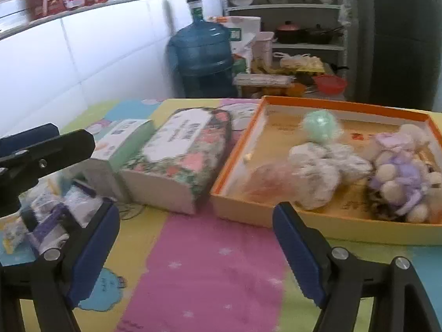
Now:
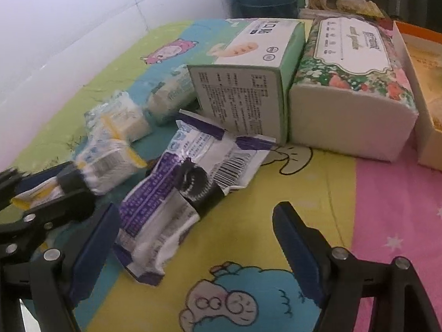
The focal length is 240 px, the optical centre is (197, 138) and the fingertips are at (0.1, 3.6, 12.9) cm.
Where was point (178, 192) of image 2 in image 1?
[60, 223]
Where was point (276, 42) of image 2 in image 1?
[117, 142]
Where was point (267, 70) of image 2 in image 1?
[104, 161]
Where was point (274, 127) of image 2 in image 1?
[118, 192]
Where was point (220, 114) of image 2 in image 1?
[93, 183]
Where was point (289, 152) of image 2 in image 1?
[130, 207]
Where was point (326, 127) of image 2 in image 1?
[143, 193]
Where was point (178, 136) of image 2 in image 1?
[68, 194]
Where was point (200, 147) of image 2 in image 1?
[79, 201]
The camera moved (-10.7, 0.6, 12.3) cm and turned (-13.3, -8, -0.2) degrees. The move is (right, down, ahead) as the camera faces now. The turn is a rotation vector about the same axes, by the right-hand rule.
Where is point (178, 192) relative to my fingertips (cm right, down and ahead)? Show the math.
Match in image 1: (60, 223)
Lens distortion: too large to triangulate
Depth by eye ~ 13.4 cm
Right of the camera = (x - centre x) * depth / focal length = (178 - 197) * 13.4 / 240 = -1.1 cm
Down from the camera = (y - centre y) * depth / focal length = (192 - 138) * 13.4 / 240 = 3.0 cm
Offset = (right, down, depth) - fingertips = (-1.1, 3.0, 13.4) - (0.1, 3.6, 12.9) = (-1.2, -0.6, 0.5) cm
Would the fingertips close on that exact spot? maybe
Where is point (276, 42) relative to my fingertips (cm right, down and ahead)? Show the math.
Match in image 1: (117, 142)
Lens distortion: too large to triangulate
Depth by eye ~ 14.5 cm
Right of the camera ~ 5.2 cm
Down from the camera ~ -6.4 cm
Offset = (right, down, depth) - fingertips = (5.2, -6.4, 14.5) - (0.1, 3.6, 12.9) = (5.1, -10.0, 1.6) cm
Would the fingertips close on that exact spot? no
